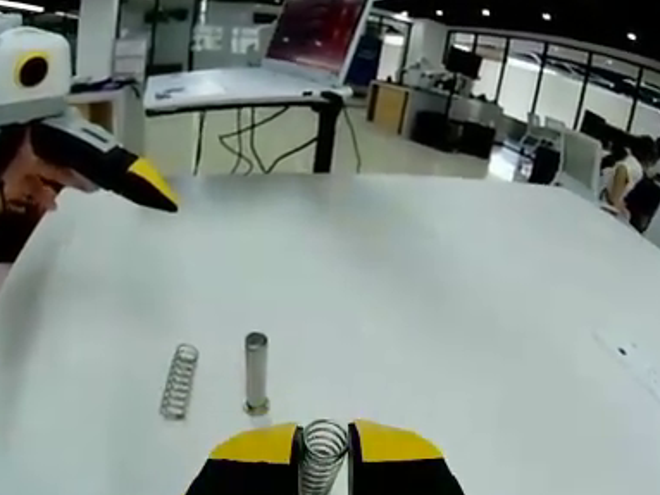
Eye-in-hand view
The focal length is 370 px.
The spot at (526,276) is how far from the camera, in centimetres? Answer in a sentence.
The spot at (526,276) sits 40.2 cm from the camera.

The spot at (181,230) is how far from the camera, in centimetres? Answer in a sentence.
The spot at (181,230) sits 38.8 cm from the camera.

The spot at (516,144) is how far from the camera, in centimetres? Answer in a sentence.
The spot at (516,144) sits 486.3 cm from the camera.

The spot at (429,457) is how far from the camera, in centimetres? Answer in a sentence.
The spot at (429,457) sits 7.9 cm from the camera.

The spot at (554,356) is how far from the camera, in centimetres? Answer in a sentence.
The spot at (554,356) sits 27.8 cm from the camera.

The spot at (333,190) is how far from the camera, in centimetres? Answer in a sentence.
The spot at (333,190) sits 56.1 cm from the camera.

